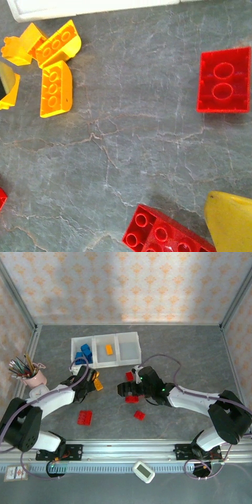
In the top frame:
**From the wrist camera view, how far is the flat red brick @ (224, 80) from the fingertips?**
12.3 centimetres

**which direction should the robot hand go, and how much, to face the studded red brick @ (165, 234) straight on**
right: 4.4 centimetres, down: 5.8 centimetres

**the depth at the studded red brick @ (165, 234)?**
14.1 centimetres

